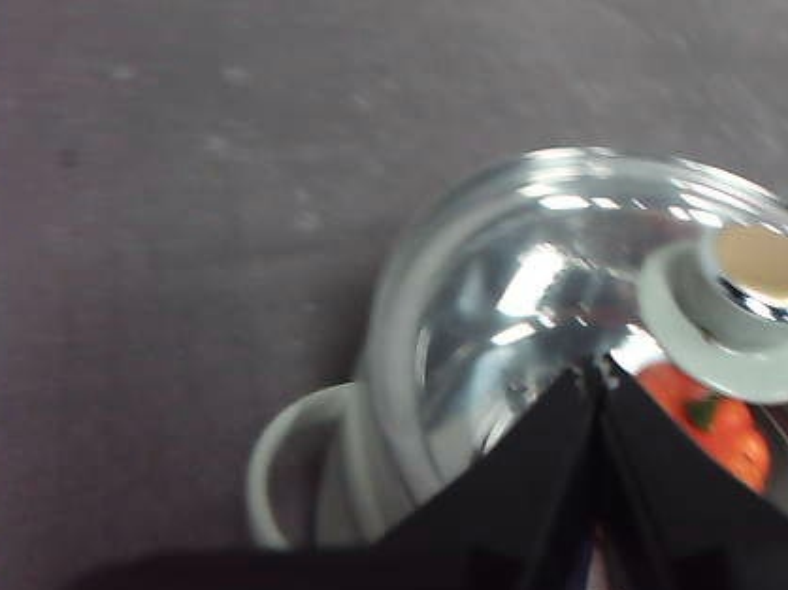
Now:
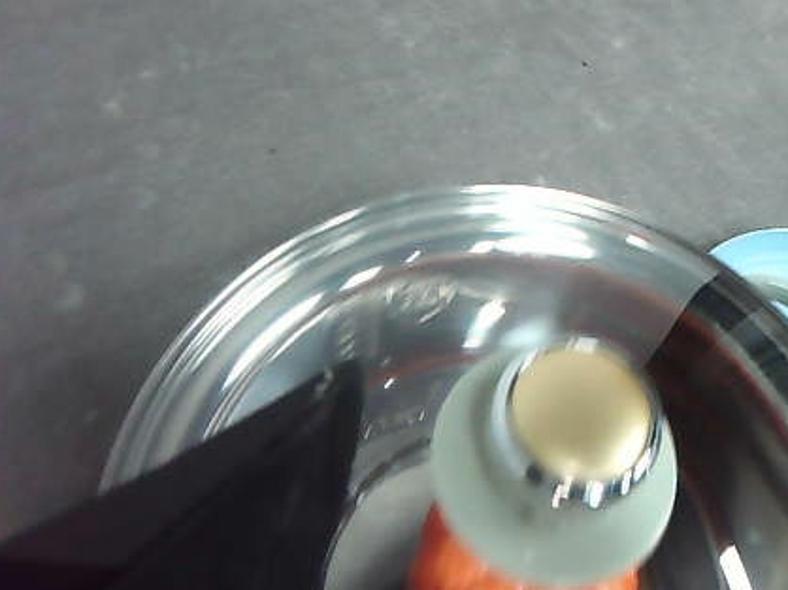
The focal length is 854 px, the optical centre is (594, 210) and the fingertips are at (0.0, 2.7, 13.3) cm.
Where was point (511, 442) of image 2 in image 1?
[715, 269]
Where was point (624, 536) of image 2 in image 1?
[782, 372]
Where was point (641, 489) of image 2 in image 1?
out of view
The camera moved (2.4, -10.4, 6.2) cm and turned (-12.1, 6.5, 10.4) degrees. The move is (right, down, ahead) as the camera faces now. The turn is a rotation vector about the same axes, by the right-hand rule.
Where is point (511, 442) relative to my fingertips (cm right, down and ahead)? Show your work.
Match in image 1: (715, 269)
Lens distortion: small
Corrected for the turn = (715, 269) rotated by (12.1, -6.5, -10.4) degrees = (610, 75)
Shift in y = 75 - 442 = -367 px
Pixels from centre = 75 - 210 = -135 px
Depth = (focal length * move down - pixels from centre * move ahead) / shift = (854 * (-10.4) - (-135) * 6.2) / (-367) = (-8881.6 - (-837)) / (-367) = -8044.6 / (-367) = 21.9 cm
Right of the camera = (x - centre x) * depth / focal length = (511 - 594) * 21.9 / 854 = -2.1 cm
Down from the camera = (y - centre y) * depth / focal length = (442 - 210) * 21.9 / 854 = 5.9 cm
Offset = (right, down, depth) - fingertips = (-2.1, 5.9, 21.9) - (0.0, 2.7, 13.3) = (-2.1, 3.2, 8.6) cm
Between the fingers? no
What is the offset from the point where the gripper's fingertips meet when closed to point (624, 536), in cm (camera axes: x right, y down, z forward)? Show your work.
Match in image 1: (782, 372)
Lens distortion: small
Corrected for the turn = (782, 372) rotated by (12.1, -6.5, -10.4) degrees = (690, 163)
Shift in y = 163 - 536 = -373 px
Pixels from centre = 163 - 210 = -47 px
Depth = (focal length * move down - pixels from centre * move ahead) / shift = (854 * (-10.4) - (-47) * 6.2) / (-373) = (-8881.6 - (-291.4)) / (-373) = -8590.2 / (-373) = 23.0 cm
Right of the camera = (x - centre x) * depth / focal length = (624 - 594) * 23.0 / 854 = 0.8 cm
Down from the camera = (y - centre y) * depth / focal length = (536 - 210) * 23.0 / 854 = 8.8 cm
Offset = (right, down, depth) - fingertips = (0.8, 8.8, 23.0) - (0.0, 2.7, 13.3) = (0.8, 6.1, 9.7) cm
Between the fingers? no
